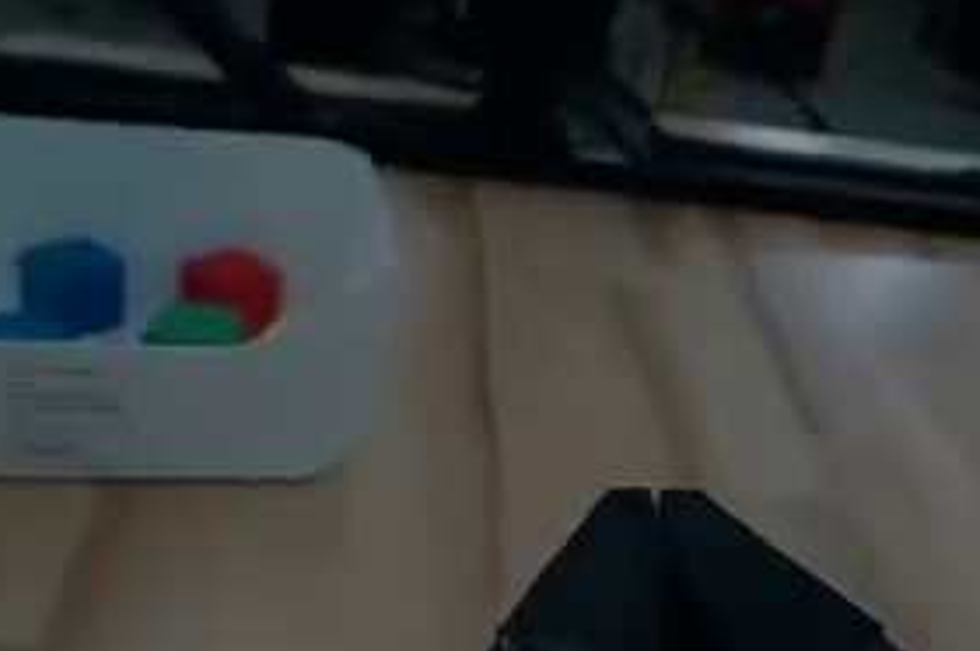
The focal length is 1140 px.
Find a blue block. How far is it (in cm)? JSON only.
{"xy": [68, 267], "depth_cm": 44.5}
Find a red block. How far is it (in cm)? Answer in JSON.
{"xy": [232, 278], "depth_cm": 46.3}
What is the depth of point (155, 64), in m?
0.739
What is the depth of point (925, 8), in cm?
486.2
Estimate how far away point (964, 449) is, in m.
0.500
